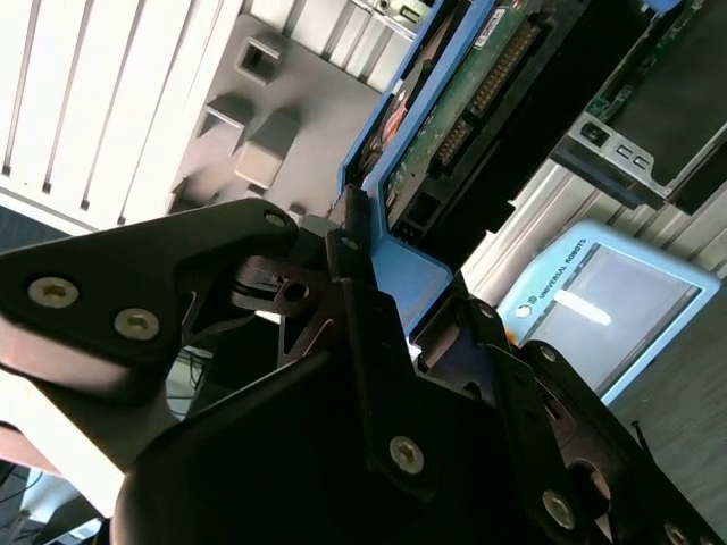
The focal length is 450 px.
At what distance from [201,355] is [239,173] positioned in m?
1.13

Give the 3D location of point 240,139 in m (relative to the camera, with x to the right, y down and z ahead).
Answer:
(-0.115, -0.123, 0.423)

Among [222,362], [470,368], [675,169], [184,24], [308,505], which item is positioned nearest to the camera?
[308,505]

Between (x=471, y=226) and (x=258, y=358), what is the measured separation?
130.1 centimetres

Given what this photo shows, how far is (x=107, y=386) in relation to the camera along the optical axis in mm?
65

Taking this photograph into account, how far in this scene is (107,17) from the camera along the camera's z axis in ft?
1.29

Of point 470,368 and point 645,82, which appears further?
point 645,82

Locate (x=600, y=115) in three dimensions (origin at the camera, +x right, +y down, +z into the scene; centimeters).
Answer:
(22.9, -14.9, 42.9)

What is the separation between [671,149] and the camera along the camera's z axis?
32.4cm

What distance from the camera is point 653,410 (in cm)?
184.2

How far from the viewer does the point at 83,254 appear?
0.07 meters

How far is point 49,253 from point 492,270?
1.648ft

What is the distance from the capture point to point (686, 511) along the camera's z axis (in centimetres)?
8.9

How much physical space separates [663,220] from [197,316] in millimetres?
559

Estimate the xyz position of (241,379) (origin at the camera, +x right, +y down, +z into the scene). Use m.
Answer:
(-0.337, 0.307, 1.253)

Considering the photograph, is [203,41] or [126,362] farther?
[203,41]

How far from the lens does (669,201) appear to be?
1.021 feet

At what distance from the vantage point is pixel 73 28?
1.307 feet

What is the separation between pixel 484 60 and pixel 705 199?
275 mm

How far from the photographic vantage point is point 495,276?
53.5cm

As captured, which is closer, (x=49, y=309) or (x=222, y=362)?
(x=49, y=309)

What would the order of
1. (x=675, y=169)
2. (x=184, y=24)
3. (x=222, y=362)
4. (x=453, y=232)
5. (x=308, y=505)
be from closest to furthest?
1. (x=308, y=505)
2. (x=453, y=232)
3. (x=675, y=169)
4. (x=184, y=24)
5. (x=222, y=362)

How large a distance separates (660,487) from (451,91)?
113mm
